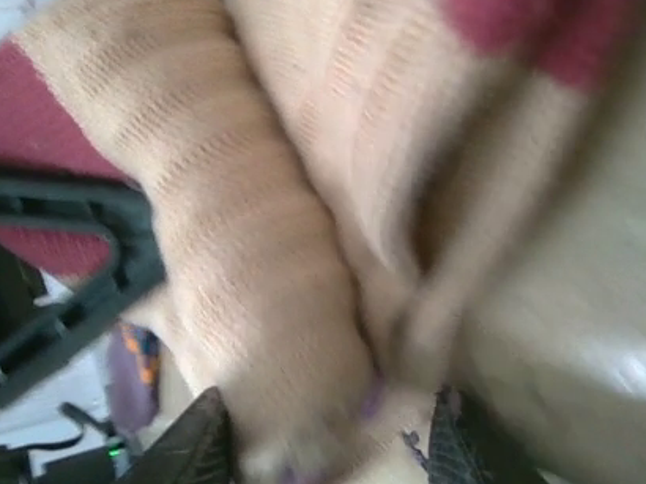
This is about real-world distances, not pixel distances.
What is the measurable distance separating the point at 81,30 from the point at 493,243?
7.6cm

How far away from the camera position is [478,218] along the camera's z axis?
3.14 inches

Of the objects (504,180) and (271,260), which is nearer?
(504,180)

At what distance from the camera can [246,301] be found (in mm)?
94

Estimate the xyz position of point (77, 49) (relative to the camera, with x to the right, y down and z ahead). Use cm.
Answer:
(-4.1, -3.2, 10.3)

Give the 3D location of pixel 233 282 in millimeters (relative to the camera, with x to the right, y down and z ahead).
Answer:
(-13, 6, 95)

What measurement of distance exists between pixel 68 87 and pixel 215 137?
1.10 inches

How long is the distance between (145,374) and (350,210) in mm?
270

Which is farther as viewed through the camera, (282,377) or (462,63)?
(282,377)

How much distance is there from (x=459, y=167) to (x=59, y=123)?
7.5cm

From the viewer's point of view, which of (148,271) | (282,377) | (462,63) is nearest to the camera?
(462,63)

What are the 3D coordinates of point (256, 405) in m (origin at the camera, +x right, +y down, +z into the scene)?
(-0.010, 0.024, 0.092)

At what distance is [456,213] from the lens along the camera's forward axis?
0.082 m

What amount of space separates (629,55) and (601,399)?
0.125ft

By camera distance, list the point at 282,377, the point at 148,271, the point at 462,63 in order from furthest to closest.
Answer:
the point at 148,271
the point at 282,377
the point at 462,63

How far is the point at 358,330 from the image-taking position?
0.333ft

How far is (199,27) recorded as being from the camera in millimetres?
110

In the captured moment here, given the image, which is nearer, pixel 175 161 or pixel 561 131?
pixel 561 131

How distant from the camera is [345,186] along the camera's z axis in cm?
9.5

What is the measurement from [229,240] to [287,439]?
31 mm

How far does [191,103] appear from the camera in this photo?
10.3cm

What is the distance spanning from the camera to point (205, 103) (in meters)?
0.104

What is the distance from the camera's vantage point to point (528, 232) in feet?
0.252
